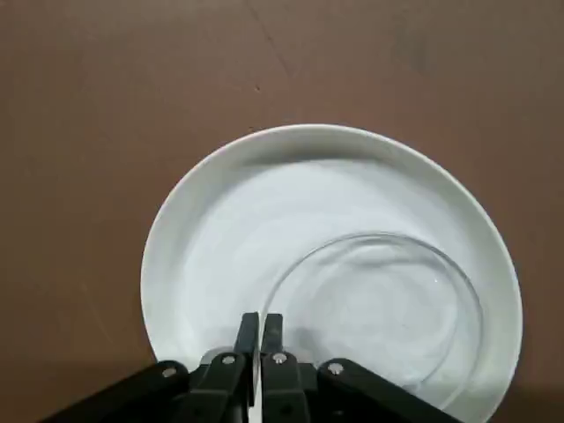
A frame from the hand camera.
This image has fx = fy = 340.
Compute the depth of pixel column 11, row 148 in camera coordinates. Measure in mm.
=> 214
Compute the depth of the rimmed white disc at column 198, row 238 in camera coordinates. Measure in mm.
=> 189
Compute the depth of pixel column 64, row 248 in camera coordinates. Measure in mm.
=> 219
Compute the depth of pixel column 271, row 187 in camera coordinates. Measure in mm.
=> 175
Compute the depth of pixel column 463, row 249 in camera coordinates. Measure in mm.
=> 157
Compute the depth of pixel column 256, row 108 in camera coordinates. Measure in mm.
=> 174
